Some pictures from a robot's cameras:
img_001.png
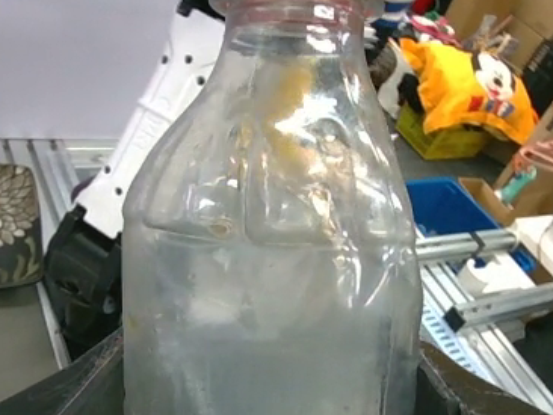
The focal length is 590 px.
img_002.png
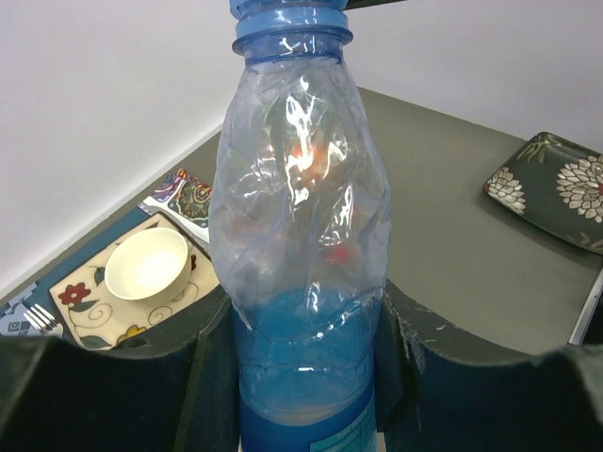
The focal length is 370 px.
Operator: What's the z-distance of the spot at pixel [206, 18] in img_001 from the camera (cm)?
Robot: Approximately 46.6 centimeters.
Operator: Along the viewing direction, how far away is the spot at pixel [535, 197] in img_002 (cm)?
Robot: Approximately 56.4 centimeters.
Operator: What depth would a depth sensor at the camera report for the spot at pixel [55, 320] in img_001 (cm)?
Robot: Approximately 58.7 centimeters.
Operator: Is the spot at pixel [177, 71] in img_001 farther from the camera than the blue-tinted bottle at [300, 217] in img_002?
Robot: Yep.
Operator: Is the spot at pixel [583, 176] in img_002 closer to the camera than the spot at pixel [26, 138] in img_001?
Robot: Yep.
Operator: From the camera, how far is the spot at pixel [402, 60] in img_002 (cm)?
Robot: Approximately 75.6 centimeters.
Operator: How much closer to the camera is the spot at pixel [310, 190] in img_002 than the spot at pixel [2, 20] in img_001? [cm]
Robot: 57.3 centimeters.
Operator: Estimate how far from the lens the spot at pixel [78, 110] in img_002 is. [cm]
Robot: Approximately 59.2 centimeters.
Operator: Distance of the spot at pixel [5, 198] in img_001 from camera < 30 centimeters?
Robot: Nope.
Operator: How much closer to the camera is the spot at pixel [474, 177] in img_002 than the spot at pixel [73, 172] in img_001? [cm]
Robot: 14.2 centimeters.
